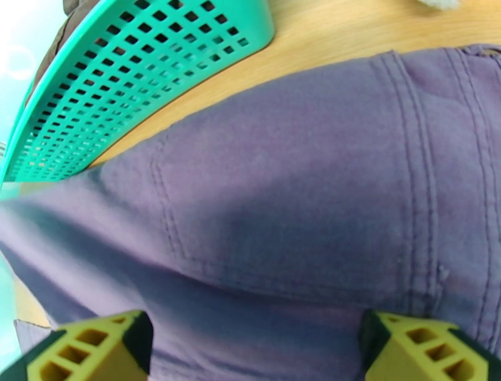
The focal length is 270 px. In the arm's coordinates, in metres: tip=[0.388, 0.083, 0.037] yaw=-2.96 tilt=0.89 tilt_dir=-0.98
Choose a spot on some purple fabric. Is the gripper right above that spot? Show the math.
Purple fabric: pixel (332, 192)
Spot straight below the gripper: (287, 318)
Error right in the picture ≈ 0.026 m
Error up in the picture ≈ 0.054 m
Picture right, in the arm's axes = (cos(yaw), sin(yaw)) = (cos(-2.96), sin(-2.96)) = (-0.984, -0.181)
Picture up, in the arm's axes = (-sin(yaw), cos(yaw)) = (0.181, -0.984)
Move = error right × picture right + error up × picture up = 0.026 × (-0.984, -0.181) + 0.054 × (0.181, -0.984) = (-0.016, -0.058) m
Goal = tip + move = (0.388, 0.083) + (-0.016, -0.058) = (0.372, 0.025) m
Distance to move = √((-0.016)² + (-0.058)²) = 0.060 m
Lined up (within 0.02 m)? 0.060 ≥ 0.02, so no
